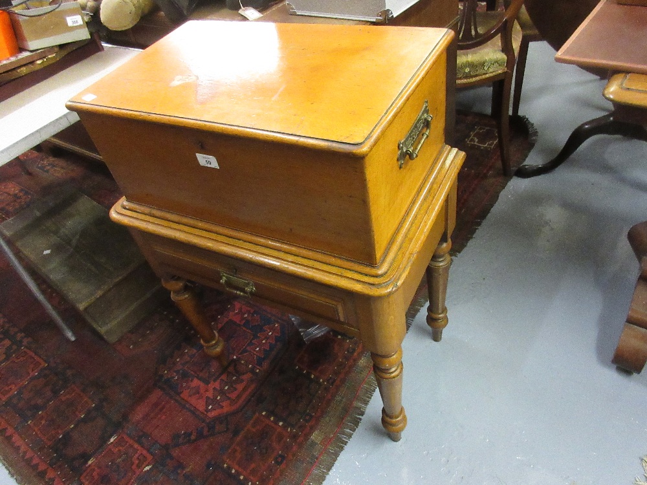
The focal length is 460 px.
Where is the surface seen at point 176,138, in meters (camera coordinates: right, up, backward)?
(-0.24, 0.17, -0.76)

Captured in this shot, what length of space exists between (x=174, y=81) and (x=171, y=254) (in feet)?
1.23

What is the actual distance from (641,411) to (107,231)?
184 centimetres

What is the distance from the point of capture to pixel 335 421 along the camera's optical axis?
1298 millimetres

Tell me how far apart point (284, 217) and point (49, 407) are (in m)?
1.22

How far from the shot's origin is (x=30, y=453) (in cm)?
136

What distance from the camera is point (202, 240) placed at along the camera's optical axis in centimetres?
88

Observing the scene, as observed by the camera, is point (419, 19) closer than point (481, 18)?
Yes

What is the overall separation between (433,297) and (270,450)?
617mm

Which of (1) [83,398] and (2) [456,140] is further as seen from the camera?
(2) [456,140]

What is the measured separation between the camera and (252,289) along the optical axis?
3.10 ft

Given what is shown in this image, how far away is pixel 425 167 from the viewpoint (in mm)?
899

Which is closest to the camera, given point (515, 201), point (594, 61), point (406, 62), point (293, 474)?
point (406, 62)

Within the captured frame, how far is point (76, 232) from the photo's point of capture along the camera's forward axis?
178 centimetres

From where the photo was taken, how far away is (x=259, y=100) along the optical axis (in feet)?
2.40

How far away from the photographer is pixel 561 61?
3.41 feet

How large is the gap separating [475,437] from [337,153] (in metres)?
0.95

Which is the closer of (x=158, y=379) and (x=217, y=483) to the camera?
(x=217, y=483)

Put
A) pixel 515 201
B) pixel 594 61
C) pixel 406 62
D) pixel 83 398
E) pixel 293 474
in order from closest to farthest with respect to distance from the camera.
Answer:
pixel 406 62 < pixel 594 61 < pixel 293 474 < pixel 83 398 < pixel 515 201

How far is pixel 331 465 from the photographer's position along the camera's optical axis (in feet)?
3.98

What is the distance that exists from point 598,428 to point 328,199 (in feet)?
3.37

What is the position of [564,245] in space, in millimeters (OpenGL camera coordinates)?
(871, -11, -1655)

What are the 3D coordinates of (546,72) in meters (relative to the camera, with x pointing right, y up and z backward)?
(1.24, 0.94, -2.54)
